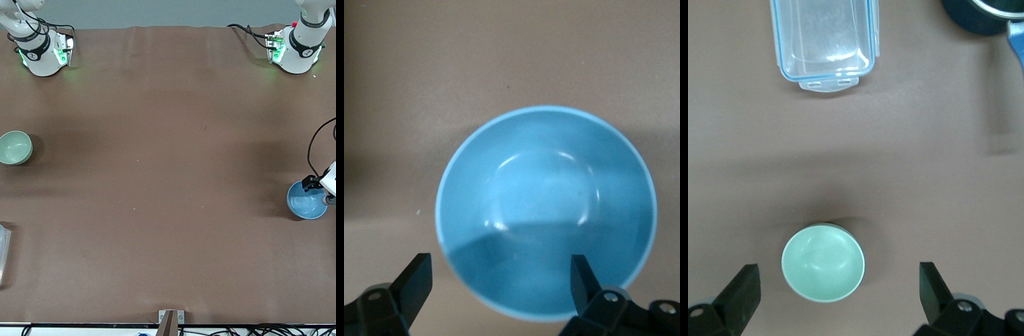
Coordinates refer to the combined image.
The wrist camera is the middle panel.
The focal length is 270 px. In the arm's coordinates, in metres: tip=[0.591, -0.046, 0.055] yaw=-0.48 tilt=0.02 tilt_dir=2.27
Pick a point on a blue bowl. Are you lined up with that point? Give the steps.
Blue bowl: at (547, 210)
Where the gripper would land: (504, 251)
Gap right in the picture ≈ 0.033 m
Gap up in the picture ≈ 0.027 m
Picture right, in the arm's axes = (cos(yaw), sin(yaw)) = (cos(-0.48), sin(-0.48)) = (0.887, -0.462)
Picture up, in the arm's axes = (-sin(yaw), cos(yaw)) = (0.462, 0.887)
Move = gap right × picture right + gap up × picture up = 0.033 × (0.887, -0.462) + 0.027 × (0.462, 0.887) = (0.042, 0.009) m
Target = tip + move = (0.591, -0.046) + (0.042, 0.009) = (0.633, -0.037) m
Distance to move = √(0.042² + 0.009²) = 0.043 m
Lined up (within 0.02 m)? 0.043 ≥ 0.02, so no
